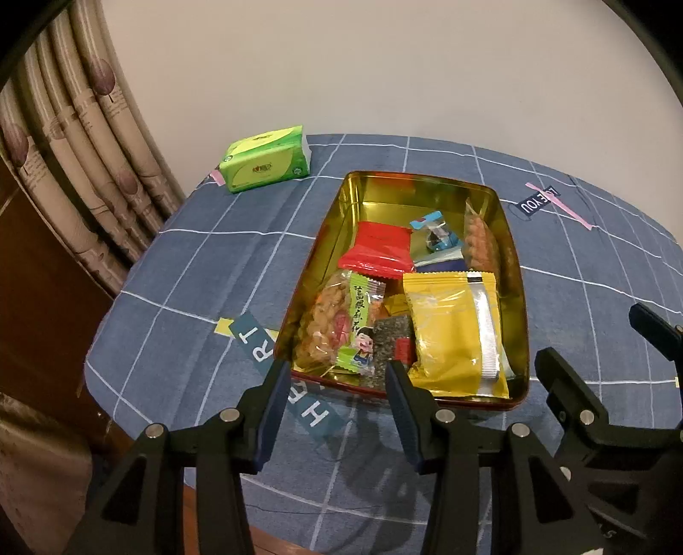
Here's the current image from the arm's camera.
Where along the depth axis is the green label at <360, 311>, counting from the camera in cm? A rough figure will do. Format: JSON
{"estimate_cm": 18}
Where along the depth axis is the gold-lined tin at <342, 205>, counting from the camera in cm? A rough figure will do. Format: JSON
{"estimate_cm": 27}
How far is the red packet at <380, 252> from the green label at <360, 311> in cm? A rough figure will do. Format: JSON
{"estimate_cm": 6}
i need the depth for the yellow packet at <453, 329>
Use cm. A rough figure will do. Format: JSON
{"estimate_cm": 16}
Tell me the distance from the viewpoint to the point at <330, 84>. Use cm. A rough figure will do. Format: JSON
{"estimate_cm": 38}
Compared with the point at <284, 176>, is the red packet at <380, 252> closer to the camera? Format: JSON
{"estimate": true}
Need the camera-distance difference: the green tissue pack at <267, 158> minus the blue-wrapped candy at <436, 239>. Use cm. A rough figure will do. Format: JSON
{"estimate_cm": 9}
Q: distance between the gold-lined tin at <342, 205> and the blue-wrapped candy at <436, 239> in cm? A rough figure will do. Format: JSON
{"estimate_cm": 10}
